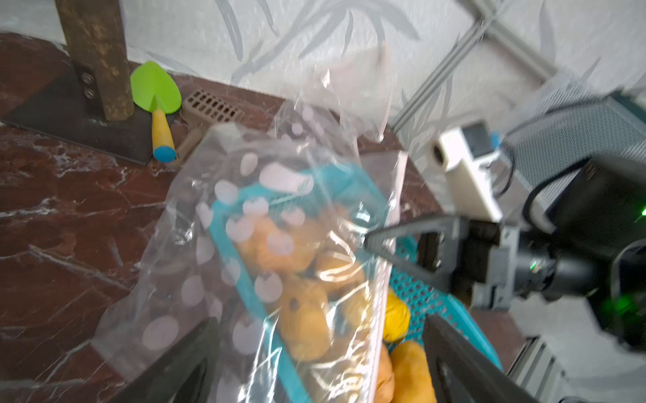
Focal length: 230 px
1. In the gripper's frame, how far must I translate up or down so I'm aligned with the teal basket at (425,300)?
down by 19.9 centimeters
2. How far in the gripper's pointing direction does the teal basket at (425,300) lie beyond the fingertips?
18.4 centimeters
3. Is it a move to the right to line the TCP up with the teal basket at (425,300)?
yes
